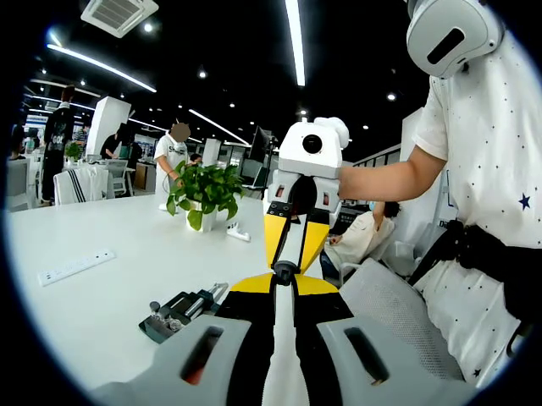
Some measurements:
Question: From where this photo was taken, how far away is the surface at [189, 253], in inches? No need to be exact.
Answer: 20 in.

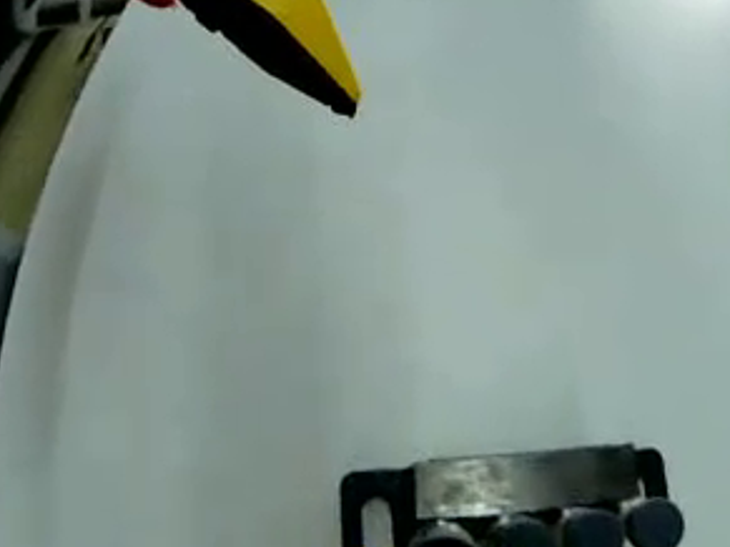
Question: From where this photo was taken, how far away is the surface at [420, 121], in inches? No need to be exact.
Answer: 12 in.

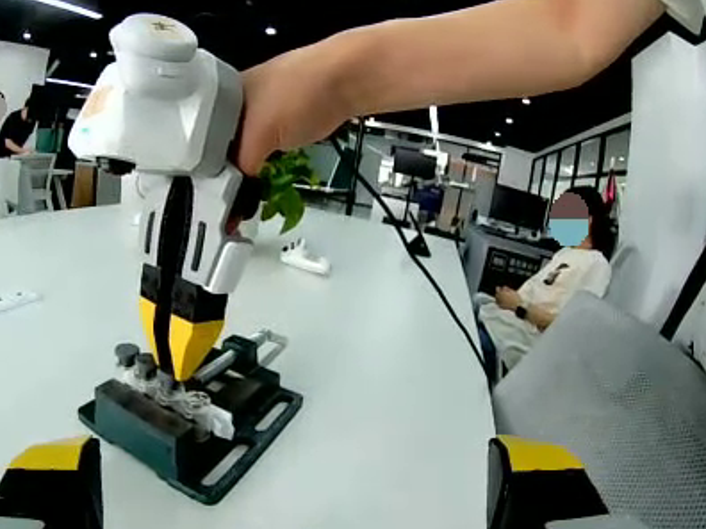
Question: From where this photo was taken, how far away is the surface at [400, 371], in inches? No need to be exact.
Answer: 17 in.

